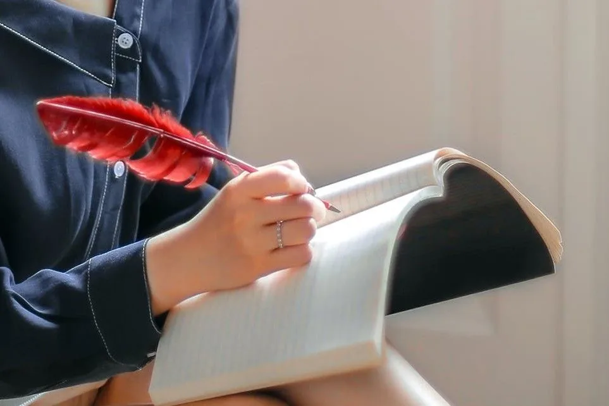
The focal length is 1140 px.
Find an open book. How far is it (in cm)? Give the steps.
Location: (358, 277)
Opposite edges: (150, 388), (523, 195)
Apparent size = √((523 − 150)² + (388 − 195)²) = 420 px
Actual size ≈ 25.5 cm
Distance from the camera = focal length × actual size / apparent size = 1140 × 25.5 / 420 = 69.2 cm
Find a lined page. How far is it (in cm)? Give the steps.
Location: (282, 315)
Opposite edges: (150, 393), (412, 199)
Apparent size = √((412 − 150)² + (393 − 199)²) = 326 px
Actual size ≈ 18.9 cm
Distance from the camera = focal length × actual size / apparent size = 1140 × 18.9 / 326 = 66.1 cm
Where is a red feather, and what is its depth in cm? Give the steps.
Location: (129, 136)
Opposite edges: (36, 106), (337, 210)
Apparent size = √((337 − 36)² + (210 − 106)²) = 318 px
Actual size ≈ 19.9 cm
Distance from the camera = focal length × actual size / apparent size = 1140 × 19.9 / 318 = 71.3 cm
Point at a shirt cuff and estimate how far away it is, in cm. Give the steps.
Location: (123, 304)
Opposite edges: (114, 250), (133, 366)
Apparent size = √((133 − 114)² + (366 − 250)²) = 118 px
Actual size ≈ 7.4 cm
Distance from the camera = focal length × actual size / apparent size = 1140 × 7.4 / 118 = 71.5 cm
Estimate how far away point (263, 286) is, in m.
0.697
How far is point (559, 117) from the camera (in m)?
1.039
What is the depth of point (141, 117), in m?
0.718
